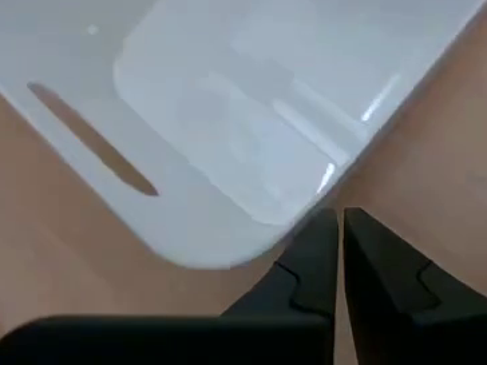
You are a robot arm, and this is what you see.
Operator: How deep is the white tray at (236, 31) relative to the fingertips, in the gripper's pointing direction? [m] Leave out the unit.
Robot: 0.106
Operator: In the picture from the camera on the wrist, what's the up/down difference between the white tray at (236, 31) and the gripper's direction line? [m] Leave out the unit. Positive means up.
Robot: +0.037
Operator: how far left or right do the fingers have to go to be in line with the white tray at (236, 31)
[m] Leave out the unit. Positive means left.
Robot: +0.038
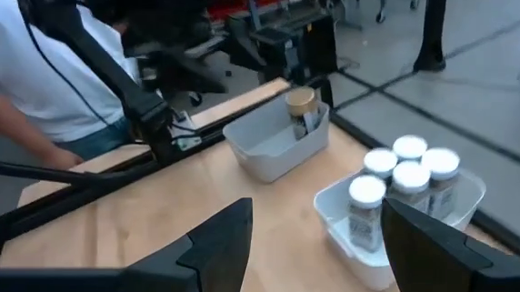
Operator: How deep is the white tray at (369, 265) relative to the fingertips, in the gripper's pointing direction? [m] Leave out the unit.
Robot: 0.176
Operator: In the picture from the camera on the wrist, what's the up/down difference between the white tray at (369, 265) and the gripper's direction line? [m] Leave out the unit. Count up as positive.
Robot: -0.177
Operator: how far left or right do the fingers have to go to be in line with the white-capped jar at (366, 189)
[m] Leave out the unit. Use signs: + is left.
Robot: -0.087
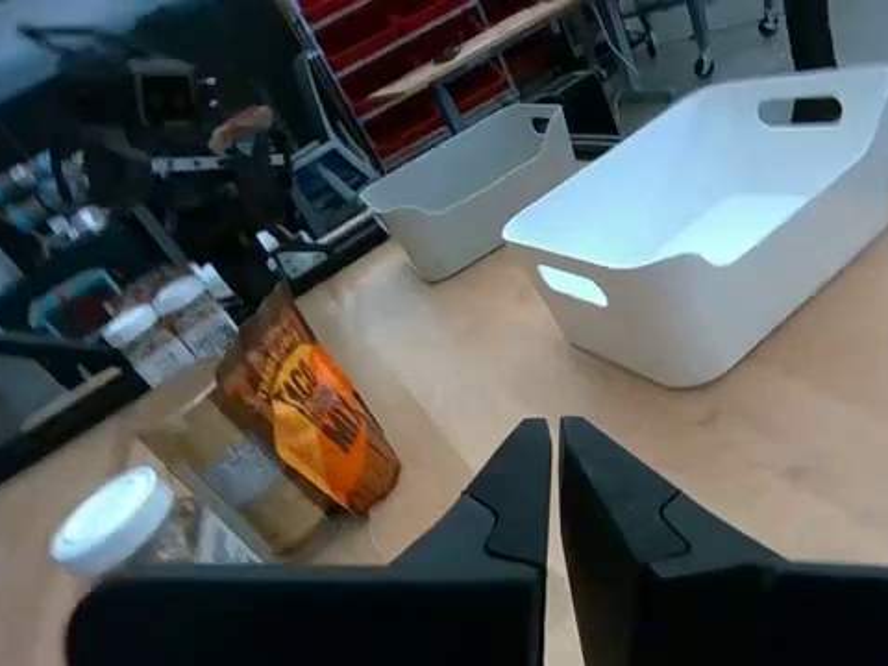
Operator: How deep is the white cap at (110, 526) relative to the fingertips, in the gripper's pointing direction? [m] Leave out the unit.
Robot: 0.088
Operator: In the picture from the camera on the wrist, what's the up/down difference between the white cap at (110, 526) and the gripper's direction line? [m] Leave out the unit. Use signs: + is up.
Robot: -0.090
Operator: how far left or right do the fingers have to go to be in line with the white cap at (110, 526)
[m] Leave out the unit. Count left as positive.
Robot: +0.155
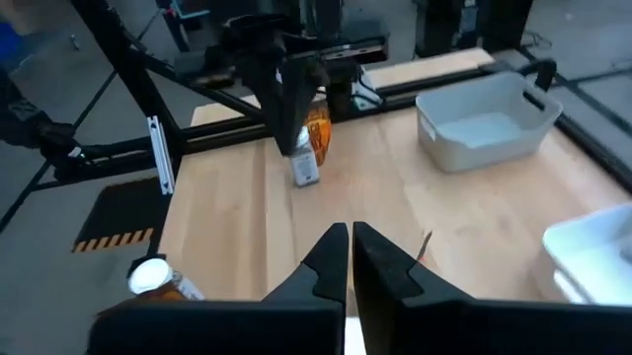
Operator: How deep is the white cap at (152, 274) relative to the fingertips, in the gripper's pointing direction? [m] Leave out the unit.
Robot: 0.205
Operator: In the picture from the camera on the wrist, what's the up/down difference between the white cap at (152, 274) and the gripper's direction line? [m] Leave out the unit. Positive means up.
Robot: -0.173
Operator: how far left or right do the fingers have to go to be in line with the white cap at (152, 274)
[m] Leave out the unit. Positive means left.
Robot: +0.199
